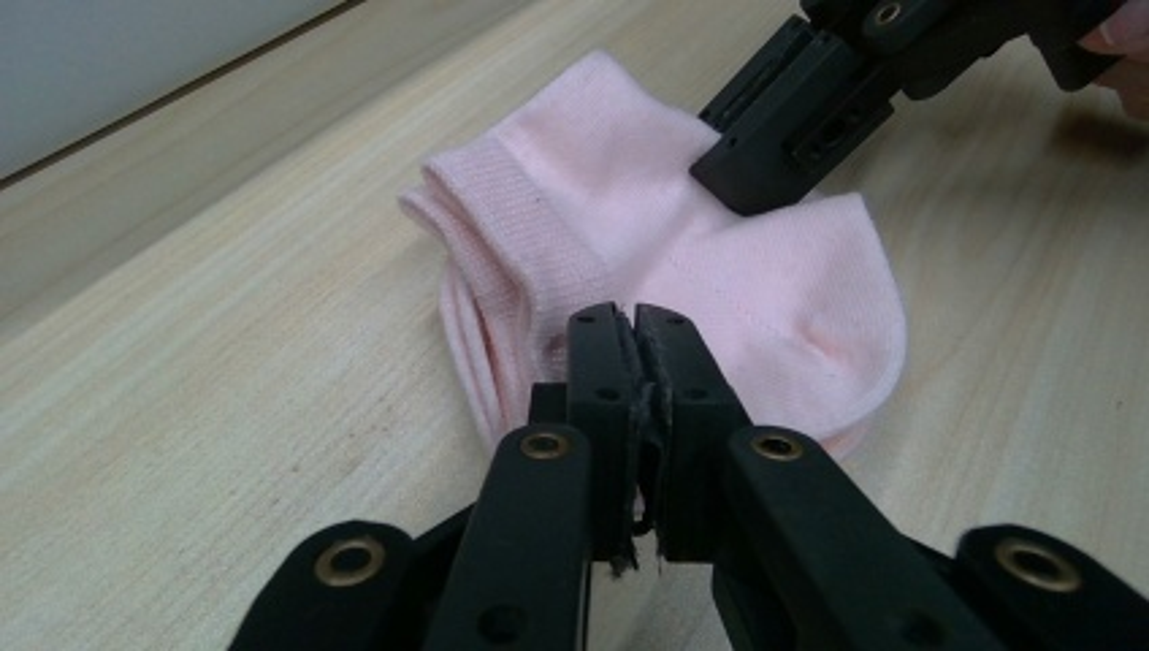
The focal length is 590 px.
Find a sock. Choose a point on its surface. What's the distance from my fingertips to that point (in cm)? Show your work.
Where the fingertips would meet: pixel (624, 365), depth ≈ 11.4 cm
Sock: pixel (638, 215), depth ≈ 12.0 cm
Ahead = object depth - fingertip depth = 12.0 - 11.4 = 0.6 cm
Right of the fingertips ≈ 0.3 cm
Down from the fingertips ≈ -3.0 cm
Total distance = sqrt(ahead^2 + right^2 + down^2) = sqrt(0.6^2 + 0.3^2 + (-3.0)^2) = 3.1 cm
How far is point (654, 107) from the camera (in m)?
0.124
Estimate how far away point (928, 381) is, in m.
0.130
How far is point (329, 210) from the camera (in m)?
0.147
